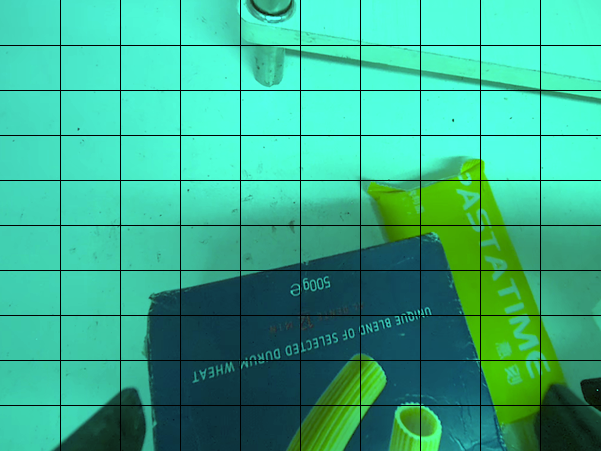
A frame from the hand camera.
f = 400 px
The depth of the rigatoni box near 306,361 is 178 millimetres.
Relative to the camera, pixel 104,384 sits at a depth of 234 millimetres.
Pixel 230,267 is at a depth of 259 millimetres.
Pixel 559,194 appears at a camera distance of 299 millimetres.
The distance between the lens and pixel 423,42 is 251 millimetres.
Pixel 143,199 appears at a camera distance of 268 millimetres.
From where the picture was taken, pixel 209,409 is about 170 millimetres away.
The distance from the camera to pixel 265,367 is 176 millimetres.
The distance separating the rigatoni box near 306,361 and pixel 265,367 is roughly 17 millimetres.
